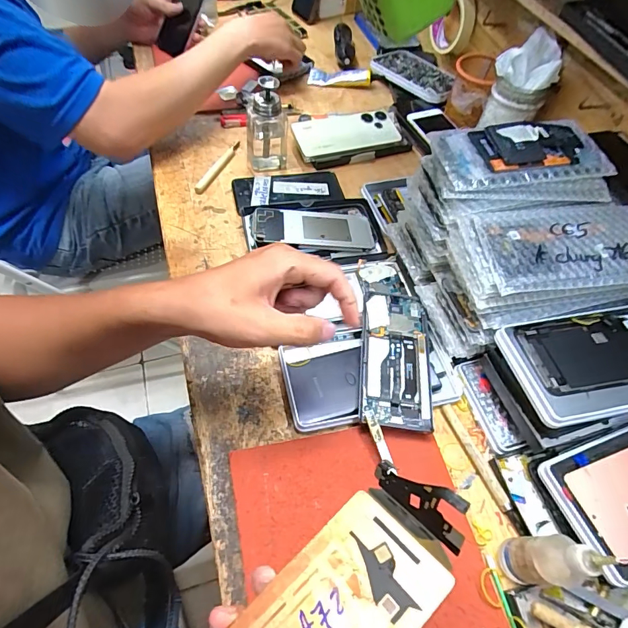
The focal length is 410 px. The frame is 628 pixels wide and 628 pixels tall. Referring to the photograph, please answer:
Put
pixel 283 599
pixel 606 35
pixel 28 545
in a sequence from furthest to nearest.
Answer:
pixel 606 35 → pixel 28 545 → pixel 283 599

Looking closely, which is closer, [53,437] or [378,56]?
[53,437]

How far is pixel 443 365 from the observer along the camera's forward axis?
462 mm

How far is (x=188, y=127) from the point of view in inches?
25.73

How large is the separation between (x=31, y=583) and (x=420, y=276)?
0.45 metres

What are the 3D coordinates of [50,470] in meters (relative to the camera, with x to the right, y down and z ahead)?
(-0.222, 0.132, 0.335)

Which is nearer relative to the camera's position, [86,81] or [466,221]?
[466,221]

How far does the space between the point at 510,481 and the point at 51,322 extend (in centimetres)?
43.6

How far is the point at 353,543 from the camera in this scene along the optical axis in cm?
23.5

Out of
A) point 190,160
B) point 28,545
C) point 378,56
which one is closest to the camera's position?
point 28,545

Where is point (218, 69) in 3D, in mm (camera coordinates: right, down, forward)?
(-134, -343, 572)

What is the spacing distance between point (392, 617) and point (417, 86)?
2.500 ft

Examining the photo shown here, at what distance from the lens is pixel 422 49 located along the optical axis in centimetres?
82.1

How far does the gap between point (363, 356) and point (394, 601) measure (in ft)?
0.83

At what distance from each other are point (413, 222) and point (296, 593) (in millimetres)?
400

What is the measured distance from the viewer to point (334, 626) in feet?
0.69

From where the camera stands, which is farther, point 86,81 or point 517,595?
point 86,81

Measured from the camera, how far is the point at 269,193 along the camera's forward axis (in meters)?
0.59

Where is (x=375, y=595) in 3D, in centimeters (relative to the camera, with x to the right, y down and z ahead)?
(3.2, 14.7, 21.3)

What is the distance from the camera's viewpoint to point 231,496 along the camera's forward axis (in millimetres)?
367

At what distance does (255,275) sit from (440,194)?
0.795 ft

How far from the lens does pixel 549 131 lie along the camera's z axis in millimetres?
416

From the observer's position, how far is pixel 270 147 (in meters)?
0.59
